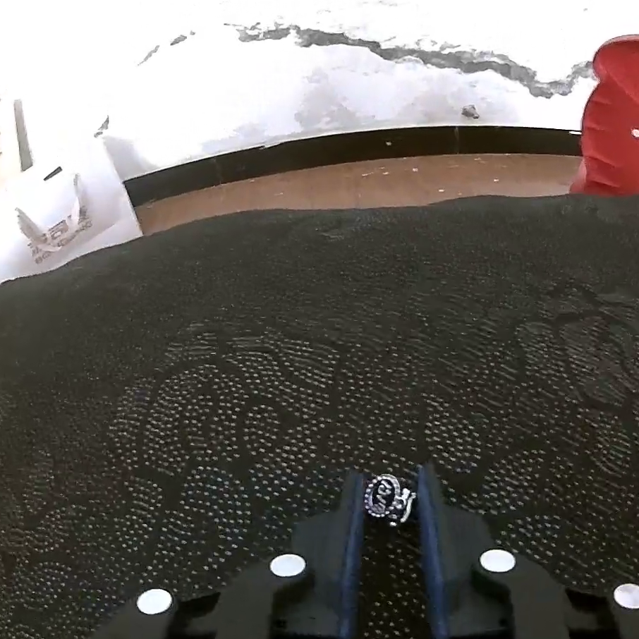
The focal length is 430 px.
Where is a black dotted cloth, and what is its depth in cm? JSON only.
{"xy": [135, 419], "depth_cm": 14.8}
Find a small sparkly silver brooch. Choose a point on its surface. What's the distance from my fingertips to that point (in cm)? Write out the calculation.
Where the fingertips would meet: at (384, 486), depth: about 13.1 cm
Small sparkly silver brooch: at (390, 501), depth: about 12.5 cm
Ahead = object depth - fingertip depth = 12.5 - 13.1 = -0.6 cm
Right of the fingertips: about 0.2 cm
Down from the fingertips: about 0.3 cm
Straight-line distance = sqrt(ahead^2 + right^2 + down^2) = sqrt((-0.6)^2 + 0.2^2 + 0.3^2) = 0.7 cm
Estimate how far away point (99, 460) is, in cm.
13.7
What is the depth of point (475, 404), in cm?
15.0
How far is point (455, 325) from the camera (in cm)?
17.4
